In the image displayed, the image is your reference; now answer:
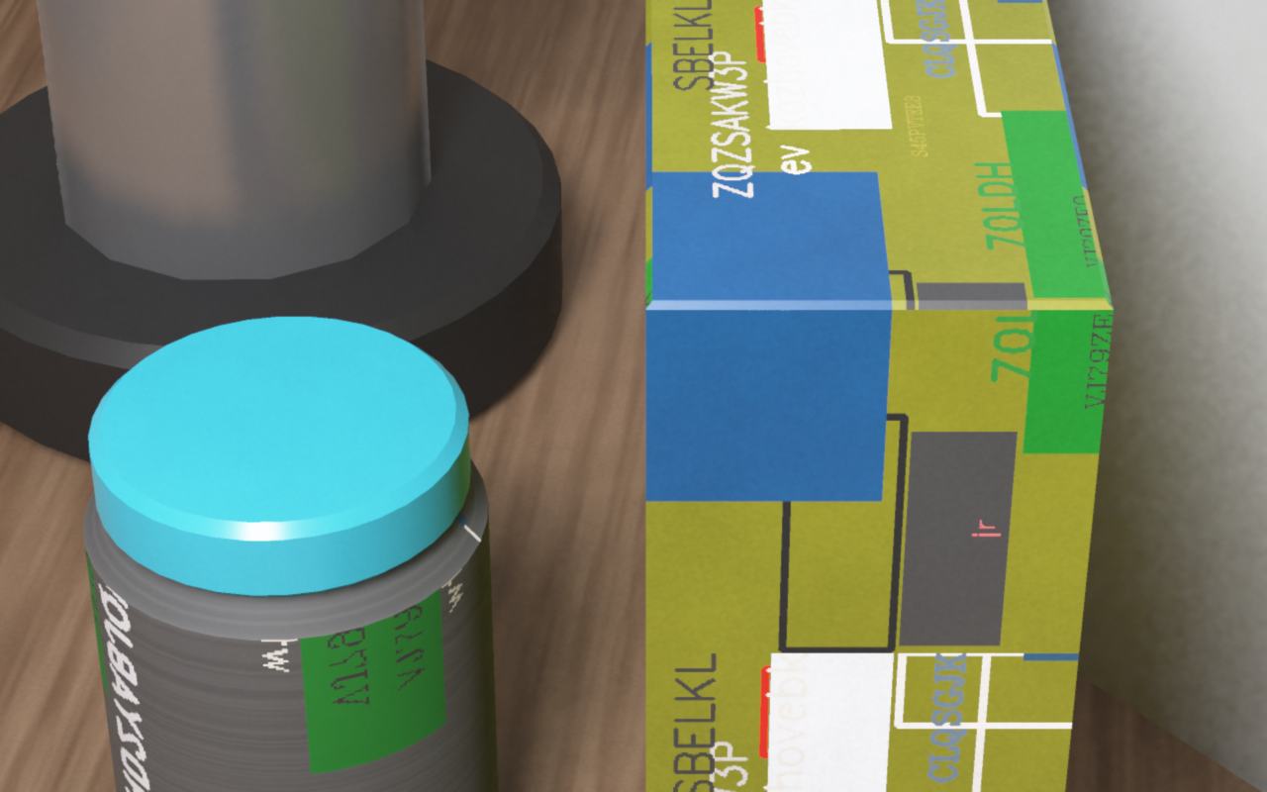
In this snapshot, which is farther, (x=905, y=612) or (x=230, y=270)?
(x=230, y=270)

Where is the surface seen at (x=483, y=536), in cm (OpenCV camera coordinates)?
(-2.5, 2.3, 53.2)

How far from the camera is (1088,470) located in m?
0.387

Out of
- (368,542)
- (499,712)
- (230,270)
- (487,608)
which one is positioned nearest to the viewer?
(368,542)

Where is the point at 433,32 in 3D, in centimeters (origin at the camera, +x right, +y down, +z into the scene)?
(-5.4, -9.8, 85.5)

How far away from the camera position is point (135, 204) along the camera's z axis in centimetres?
68.6

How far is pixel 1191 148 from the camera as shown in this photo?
556 mm

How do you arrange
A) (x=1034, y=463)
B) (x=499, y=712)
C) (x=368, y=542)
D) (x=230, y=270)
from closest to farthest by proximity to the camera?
(x=1034, y=463) < (x=368, y=542) < (x=499, y=712) < (x=230, y=270)

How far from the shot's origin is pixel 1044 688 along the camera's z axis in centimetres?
40.7

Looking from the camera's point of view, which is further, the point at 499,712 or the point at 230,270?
the point at 230,270

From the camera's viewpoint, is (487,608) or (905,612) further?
(487,608)

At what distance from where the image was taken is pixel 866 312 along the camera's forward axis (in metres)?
0.374

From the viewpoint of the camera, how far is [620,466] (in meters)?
0.695

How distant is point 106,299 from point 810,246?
330mm

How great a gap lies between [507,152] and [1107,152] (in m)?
0.199

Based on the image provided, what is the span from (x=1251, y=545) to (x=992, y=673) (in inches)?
7.50

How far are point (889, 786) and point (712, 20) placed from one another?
10.5cm

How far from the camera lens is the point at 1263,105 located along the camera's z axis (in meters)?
0.539

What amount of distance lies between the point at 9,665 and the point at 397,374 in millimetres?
148

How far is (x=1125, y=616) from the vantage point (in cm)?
61.9

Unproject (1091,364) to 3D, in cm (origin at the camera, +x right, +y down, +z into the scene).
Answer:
(5.4, -0.4, 37.8)

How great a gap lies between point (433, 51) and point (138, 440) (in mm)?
343

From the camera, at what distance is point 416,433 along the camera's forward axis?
520 millimetres
